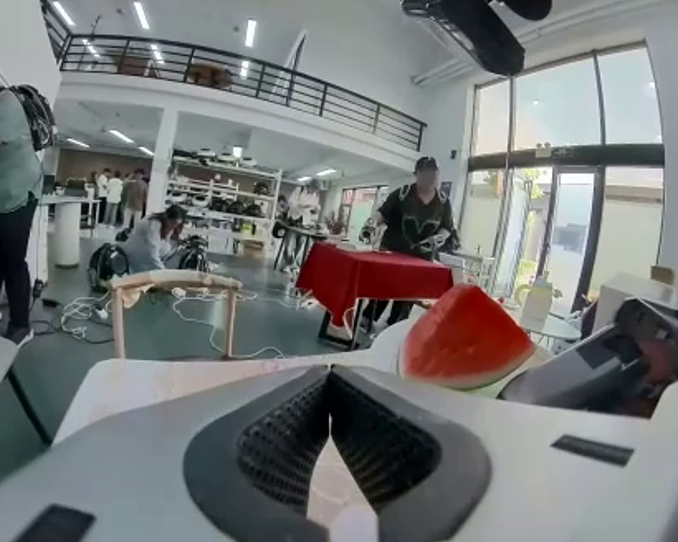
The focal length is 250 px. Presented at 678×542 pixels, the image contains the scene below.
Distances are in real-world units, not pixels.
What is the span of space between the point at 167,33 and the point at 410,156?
229.93 inches

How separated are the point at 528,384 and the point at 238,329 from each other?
6.326ft

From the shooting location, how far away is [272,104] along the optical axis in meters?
3.746

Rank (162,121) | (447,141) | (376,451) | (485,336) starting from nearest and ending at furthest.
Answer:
(376,451) < (485,336) < (162,121) < (447,141)

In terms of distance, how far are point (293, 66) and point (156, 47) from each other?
266.7 centimetres

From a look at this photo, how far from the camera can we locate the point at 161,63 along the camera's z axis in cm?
291.7

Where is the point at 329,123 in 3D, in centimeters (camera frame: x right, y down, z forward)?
(-15.2, -279.8, 423.8)

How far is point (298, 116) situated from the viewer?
13.077 ft

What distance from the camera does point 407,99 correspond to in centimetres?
485.4

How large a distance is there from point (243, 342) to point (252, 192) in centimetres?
337.5

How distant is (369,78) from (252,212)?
3802mm

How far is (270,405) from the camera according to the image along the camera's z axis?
0.253 feet

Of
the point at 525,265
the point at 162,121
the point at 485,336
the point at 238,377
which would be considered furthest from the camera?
the point at 525,265

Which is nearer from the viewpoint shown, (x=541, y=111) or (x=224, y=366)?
(x=224, y=366)

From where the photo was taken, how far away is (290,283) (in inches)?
129.81

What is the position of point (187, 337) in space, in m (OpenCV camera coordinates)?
(-0.998, 0.467, 1.498)

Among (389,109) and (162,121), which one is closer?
(162,121)

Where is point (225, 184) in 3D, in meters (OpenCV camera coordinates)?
(-2.026, -1.530, 4.035)

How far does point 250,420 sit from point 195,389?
1.078ft

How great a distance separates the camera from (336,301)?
4.549ft

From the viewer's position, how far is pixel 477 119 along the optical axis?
4.278 meters

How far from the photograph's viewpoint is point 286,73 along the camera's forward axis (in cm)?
386.6

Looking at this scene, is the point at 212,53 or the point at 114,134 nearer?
the point at 212,53
